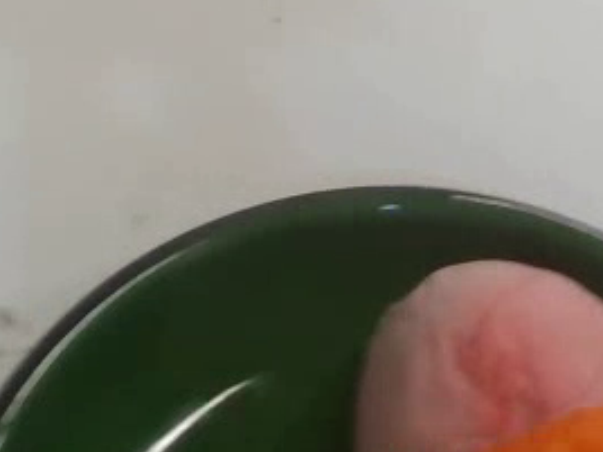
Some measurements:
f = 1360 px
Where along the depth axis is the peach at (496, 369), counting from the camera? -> The camera is 29.6 centimetres from the peach at (496, 369).
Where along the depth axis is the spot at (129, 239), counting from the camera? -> The camera is 38.1 centimetres from the spot at (129, 239).
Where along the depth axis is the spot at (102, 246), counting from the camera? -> The camera is 37.9 centimetres from the spot at (102, 246).
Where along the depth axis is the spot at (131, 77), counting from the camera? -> The camera is 41.0 centimetres from the spot at (131, 77).
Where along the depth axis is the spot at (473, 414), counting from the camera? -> The camera is 29.5 centimetres from the spot at (473, 414).
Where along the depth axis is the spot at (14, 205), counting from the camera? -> The camera is 38.4 centimetres from the spot at (14, 205).
